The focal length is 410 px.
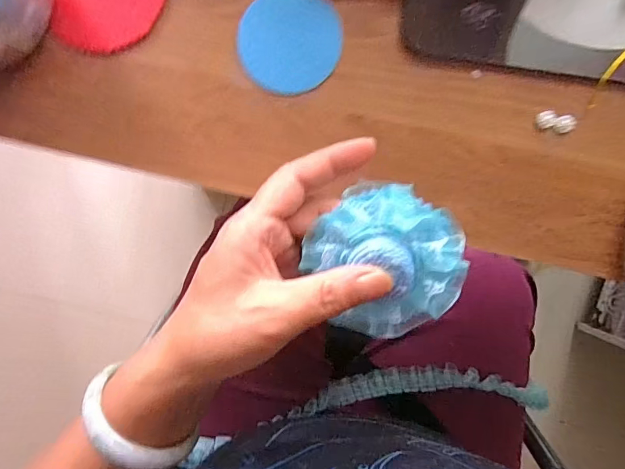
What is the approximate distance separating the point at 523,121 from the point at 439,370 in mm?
298

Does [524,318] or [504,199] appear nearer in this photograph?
[504,199]

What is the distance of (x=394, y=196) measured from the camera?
0.662 feet

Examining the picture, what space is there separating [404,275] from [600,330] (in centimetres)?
96.3

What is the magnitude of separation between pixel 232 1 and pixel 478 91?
0.150 meters

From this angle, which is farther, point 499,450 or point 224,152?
point 499,450

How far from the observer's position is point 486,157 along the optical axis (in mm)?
248

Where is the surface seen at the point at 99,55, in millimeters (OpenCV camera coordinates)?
(-122, -102, 233)

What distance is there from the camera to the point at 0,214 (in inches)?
43.12

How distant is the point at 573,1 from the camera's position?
0.241 m

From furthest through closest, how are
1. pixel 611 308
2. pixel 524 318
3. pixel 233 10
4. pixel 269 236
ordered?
pixel 611 308, pixel 524 318, pixel 233 10, pixel 269 236

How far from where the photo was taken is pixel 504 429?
0.517 m

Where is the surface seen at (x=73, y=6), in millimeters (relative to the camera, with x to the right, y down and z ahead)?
(-135, -129, 230)

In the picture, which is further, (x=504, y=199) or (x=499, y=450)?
(x=499, y=450)

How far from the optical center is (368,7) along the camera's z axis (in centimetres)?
23.7

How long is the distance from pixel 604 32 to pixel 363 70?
13.7 centimetres

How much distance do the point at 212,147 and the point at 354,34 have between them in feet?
0.342

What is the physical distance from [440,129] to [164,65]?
0.164 metres

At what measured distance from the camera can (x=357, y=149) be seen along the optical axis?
0.211m

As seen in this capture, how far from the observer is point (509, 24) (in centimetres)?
24.0

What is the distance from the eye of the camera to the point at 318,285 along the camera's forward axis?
0.190 metres

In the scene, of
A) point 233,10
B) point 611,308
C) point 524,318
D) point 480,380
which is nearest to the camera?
point 233,10

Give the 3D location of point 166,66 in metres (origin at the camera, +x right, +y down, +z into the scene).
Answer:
(-0.084, -0.097, 0.237)
